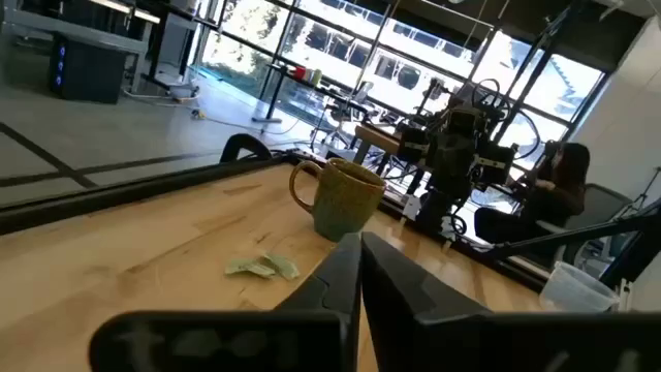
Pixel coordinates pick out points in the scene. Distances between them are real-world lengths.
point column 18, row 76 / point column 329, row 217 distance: 3866 mm
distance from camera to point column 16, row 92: 2676 mm
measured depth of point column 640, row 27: 3659 mm
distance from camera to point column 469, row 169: 569 mm
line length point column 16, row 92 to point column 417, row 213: 3446 mm
